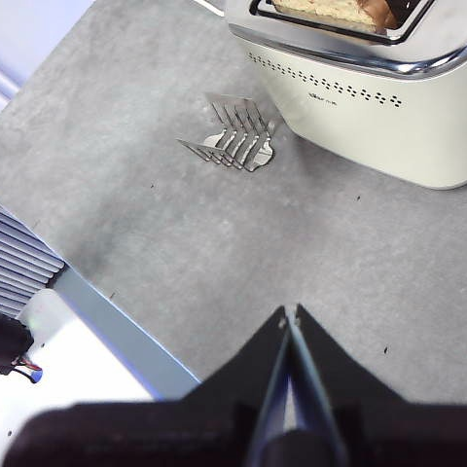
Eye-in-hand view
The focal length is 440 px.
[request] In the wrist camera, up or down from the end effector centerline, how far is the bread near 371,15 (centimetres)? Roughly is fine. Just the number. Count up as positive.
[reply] 10
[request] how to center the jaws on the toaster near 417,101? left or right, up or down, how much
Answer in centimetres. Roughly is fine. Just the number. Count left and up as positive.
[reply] [-9, 4]
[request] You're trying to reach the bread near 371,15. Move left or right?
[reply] right
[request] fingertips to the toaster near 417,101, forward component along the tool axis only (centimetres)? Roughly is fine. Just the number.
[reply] 23
